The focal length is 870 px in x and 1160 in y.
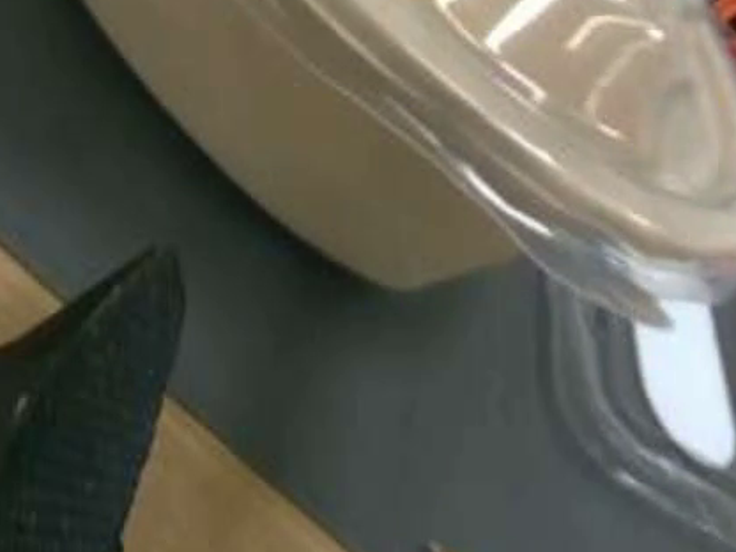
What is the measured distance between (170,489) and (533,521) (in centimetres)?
7.6

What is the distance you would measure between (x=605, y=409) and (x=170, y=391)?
0.101 metres

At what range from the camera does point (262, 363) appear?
15.8 cm

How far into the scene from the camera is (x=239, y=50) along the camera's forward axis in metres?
0.131

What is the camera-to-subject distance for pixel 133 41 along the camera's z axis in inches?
6.01

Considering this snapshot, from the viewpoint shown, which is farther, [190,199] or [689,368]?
[689,368]

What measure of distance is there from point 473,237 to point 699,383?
0.114 metres

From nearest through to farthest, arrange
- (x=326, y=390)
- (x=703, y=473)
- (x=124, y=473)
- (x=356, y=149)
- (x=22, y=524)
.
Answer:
(x=22, y=524) < (x=124, y=473) < (x=356, y=149) < (x=326, y=390) < (x=703, y=473)

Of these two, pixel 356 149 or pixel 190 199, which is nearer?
pixel 356 149

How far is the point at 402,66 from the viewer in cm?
10.6

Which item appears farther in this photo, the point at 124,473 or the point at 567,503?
the point at 567,503

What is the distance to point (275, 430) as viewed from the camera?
0.153m

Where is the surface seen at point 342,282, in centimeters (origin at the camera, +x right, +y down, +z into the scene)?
(-0.5, 0.1, 17.9)

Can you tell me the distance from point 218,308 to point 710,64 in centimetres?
11.0

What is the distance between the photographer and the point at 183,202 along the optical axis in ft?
0.541

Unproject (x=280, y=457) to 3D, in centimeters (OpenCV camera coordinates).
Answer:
(-1.4, 2.3, 15.1)

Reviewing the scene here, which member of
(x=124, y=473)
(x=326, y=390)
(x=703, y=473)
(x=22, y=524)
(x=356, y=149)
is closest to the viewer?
(x=22, y=524)

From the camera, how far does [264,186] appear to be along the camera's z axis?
0.517ft

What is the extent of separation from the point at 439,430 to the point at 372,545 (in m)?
0.028

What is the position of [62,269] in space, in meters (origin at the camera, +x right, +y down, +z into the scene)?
(-0.048, -0.001, 0.144)

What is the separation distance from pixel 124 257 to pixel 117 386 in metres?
0.049

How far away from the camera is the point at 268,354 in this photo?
160mm

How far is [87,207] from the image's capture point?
153 mm
